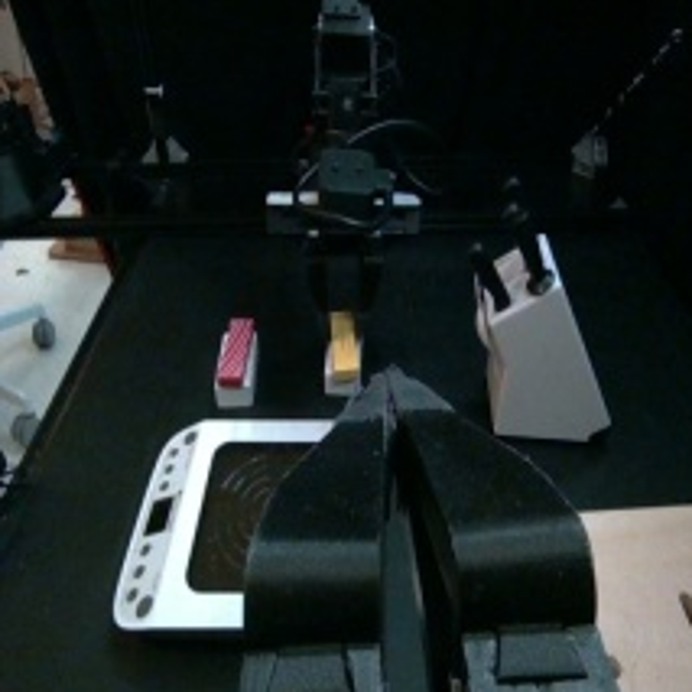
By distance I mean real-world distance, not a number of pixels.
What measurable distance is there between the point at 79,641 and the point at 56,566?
62 millimetres

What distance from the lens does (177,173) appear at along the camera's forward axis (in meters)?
0.891

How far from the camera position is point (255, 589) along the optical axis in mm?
72

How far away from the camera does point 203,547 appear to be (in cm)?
39.4

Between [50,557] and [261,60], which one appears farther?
[261,60]

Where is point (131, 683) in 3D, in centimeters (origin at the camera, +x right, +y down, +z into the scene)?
(-14.9, 17.6, 36.0)

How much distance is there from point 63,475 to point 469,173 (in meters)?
0.718

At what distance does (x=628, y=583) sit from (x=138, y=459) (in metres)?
0.418

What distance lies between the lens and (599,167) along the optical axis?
2.916ft

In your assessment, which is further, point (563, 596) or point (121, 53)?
point (121, 53)

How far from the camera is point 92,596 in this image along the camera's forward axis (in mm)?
403

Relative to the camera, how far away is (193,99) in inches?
34.82

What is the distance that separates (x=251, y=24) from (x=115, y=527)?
24.97 inches

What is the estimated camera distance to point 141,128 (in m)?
0.916

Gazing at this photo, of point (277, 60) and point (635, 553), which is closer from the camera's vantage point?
point (635, 553)

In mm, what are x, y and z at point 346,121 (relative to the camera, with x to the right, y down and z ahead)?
(0, -165, 499)

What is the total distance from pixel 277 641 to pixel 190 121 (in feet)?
3.058

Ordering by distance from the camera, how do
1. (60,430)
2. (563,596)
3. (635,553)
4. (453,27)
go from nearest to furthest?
(563,596), (635,553), (60,430), (453,27)

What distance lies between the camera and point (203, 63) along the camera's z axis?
2.804 feet

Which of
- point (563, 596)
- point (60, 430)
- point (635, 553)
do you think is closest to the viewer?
point (563, 596)

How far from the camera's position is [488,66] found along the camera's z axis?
84.4cm

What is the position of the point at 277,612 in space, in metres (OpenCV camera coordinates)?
(-0.010, 0.028, 0.072)

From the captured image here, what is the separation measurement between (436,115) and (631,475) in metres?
0.591
